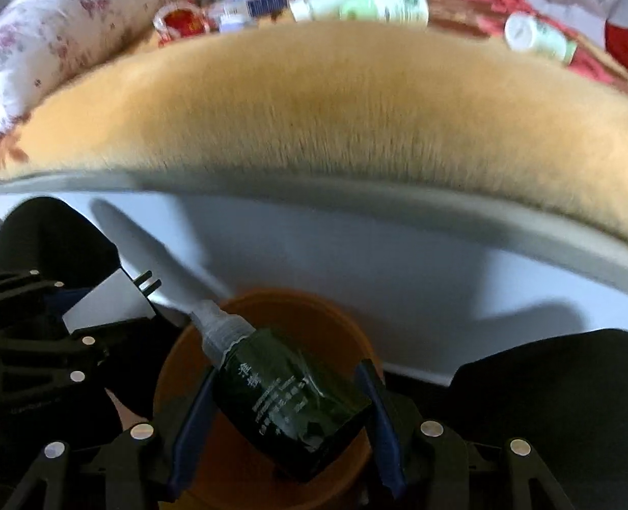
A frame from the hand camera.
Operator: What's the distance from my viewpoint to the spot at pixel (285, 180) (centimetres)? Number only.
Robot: 17.0
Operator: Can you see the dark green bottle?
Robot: Yes
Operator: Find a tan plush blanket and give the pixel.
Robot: (336, 109)
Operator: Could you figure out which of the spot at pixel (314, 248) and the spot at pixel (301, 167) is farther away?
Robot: spot at pixel (314, 248)
